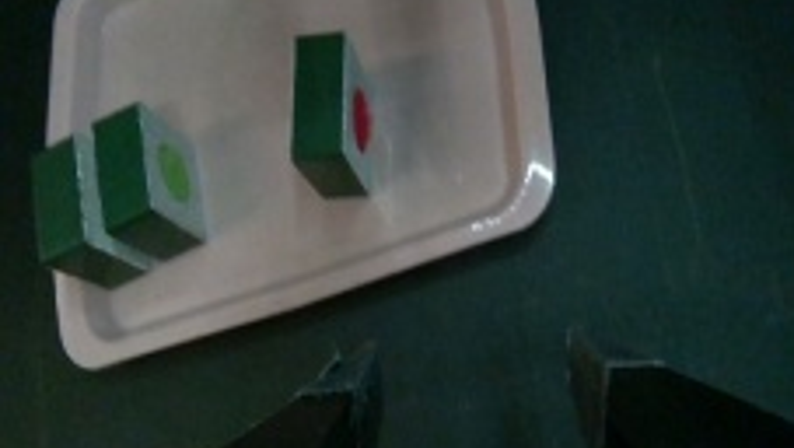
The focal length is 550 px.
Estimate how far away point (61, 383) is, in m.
0.26
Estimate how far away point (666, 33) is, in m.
0.24
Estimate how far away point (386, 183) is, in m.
0.25
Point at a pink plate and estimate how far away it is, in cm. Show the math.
Pixel: (477, 8)
Edges: (37, 179), (535, 13)
Apparent size = sqrt((535 - 37)^2 + (179 - 13)^2) = 525 px
Real size ≈ 22.5 cm
Distance from the camera = focal length * real size / apparent size = 550 * 22.5 / 525 = 23.6 cm
